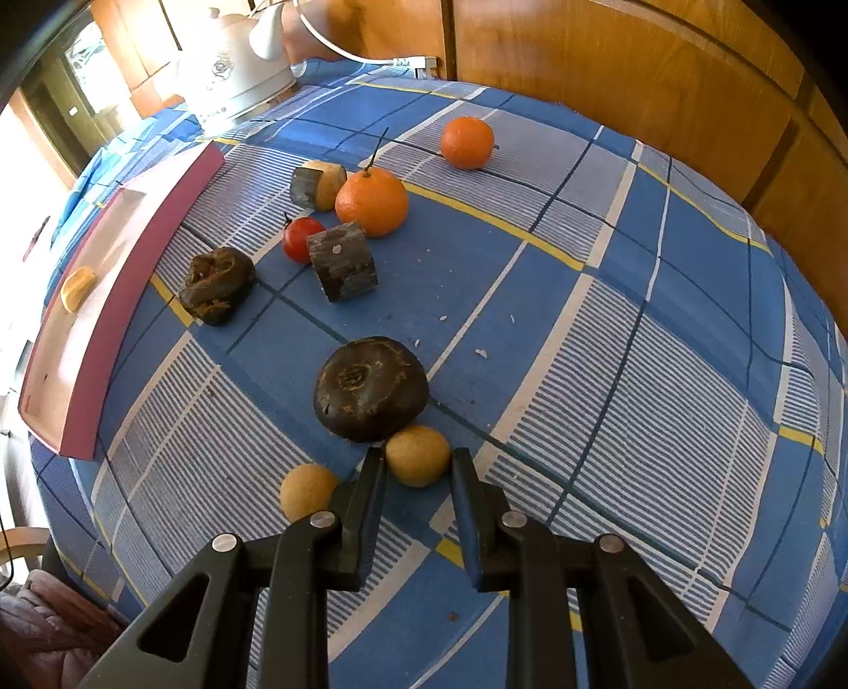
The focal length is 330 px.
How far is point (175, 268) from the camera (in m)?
0.180
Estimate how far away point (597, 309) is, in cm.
14.6
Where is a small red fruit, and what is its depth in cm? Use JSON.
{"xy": [298, 228], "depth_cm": 15.3}
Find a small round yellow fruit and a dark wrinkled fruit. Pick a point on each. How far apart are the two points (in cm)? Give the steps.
Small round yellow fruit: pixel (416, 450), depth ≈ 11.1 cm
Dark wrinkled fruit: pixel (372, 388), depth ≈ 11.6 cm
Gap in the image plane ≈ 2.7 cm
Depth gap = 11.6 - 11.1 = 0.5 cm
Distance = √(gap in the image plane² + depth gap²) = √(2.7² + 0.5²) = 2.7 cm
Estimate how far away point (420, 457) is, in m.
0.111
